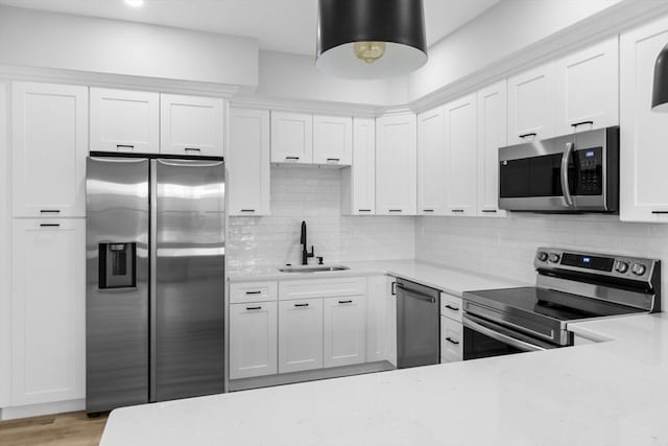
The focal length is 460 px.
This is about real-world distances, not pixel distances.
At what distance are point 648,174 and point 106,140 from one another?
3.32 m

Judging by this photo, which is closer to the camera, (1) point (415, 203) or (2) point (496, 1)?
(2) point (496, 1)

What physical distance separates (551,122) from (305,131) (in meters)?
2.09

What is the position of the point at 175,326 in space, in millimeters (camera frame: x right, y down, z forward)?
(-1134, 741, 3283)

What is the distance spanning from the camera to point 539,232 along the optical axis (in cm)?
323

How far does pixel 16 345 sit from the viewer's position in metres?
3.14

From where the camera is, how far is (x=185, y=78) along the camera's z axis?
11.1 feet

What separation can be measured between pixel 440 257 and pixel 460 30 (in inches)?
79.0

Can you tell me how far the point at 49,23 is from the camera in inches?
123

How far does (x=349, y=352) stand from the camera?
12.8 feet

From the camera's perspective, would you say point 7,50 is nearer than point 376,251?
Yes

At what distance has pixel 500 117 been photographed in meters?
3.14

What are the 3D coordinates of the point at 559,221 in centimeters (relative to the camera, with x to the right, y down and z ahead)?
(151, -1, 306)

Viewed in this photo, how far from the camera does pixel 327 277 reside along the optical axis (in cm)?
382

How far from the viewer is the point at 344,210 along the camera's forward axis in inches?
175

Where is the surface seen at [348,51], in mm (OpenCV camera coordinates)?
(43, -526, 1408)

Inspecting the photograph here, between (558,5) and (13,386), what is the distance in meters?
4.20

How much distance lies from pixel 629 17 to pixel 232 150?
112 inches

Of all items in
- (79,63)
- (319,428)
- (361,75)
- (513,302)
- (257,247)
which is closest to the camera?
(319,428)

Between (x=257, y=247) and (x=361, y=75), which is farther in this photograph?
(x=257, y=247)

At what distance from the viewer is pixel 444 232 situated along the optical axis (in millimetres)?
4352

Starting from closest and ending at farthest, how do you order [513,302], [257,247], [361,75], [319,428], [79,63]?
[319,428] < [361,75] < [513,302] < [79,63] < [257,247]

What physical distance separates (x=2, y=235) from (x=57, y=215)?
369mm
